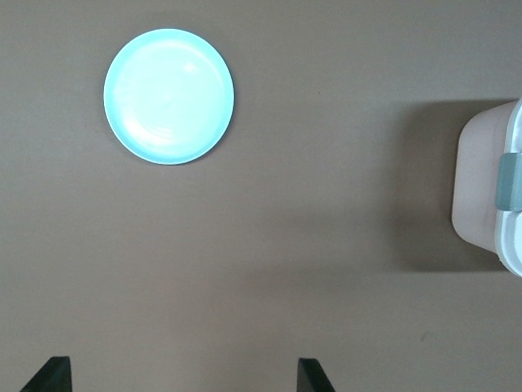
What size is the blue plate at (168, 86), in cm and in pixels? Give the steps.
Real size ≈ 18.6 cm
Edges: (168, 29), (168, 164)
Size in the image = 164 - 29 = 135 px
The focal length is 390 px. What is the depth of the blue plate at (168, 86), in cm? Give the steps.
Depth = focal length * real size / size in the image = 390 * 18.6 / 135 = 53.7 cm
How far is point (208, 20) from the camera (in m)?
0.544
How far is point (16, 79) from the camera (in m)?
0.561
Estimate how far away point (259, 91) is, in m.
0.559
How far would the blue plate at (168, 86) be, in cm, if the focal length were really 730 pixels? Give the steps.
Depth = focal length * real size / size in the image = 730 * 18.6 / 135 = 100.6 cm
